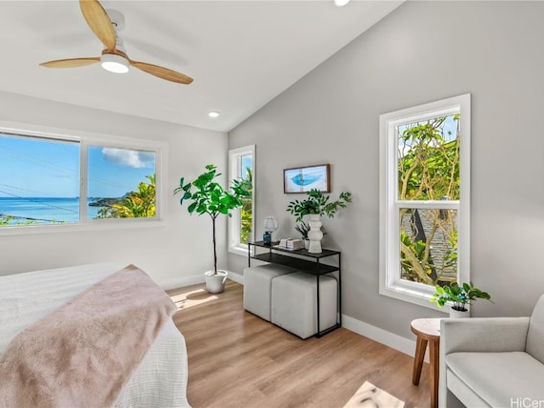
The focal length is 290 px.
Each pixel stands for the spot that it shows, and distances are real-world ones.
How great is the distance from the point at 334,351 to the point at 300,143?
2.25 m

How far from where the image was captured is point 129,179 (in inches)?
159

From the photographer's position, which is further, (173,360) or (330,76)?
(330,76)

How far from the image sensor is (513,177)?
1.91 metres

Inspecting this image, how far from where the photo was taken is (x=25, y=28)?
2355 millimetres

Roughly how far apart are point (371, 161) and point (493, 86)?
1.07 meters

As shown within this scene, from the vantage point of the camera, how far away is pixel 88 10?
5.21 ft

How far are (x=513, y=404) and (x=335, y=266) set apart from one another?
189 centimetres

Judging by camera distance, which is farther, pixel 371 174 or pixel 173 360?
pixel 371 174

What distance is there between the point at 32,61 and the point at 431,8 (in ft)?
11.5

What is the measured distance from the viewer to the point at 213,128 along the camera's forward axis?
4557mm

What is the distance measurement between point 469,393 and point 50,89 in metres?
4.31

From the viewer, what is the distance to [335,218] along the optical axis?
3.07m

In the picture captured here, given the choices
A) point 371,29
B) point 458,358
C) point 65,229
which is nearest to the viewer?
point 458,358

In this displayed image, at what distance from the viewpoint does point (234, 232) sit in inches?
187

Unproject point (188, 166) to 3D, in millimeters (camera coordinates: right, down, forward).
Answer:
(-1246, -564, 4404)

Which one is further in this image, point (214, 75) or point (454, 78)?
point (214, 75)

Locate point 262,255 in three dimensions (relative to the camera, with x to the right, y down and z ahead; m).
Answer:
(-0.12, 0.66, 3.73)

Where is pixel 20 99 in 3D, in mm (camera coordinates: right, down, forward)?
(-2659, -1106, 3197)

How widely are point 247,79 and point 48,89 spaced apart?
2.08 metres

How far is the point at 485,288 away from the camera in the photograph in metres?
2.05

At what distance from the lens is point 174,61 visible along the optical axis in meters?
2.90

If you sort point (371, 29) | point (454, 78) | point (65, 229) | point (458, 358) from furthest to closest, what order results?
point (65, 229), point (371, 29), point (454, 78), point (458, 358)
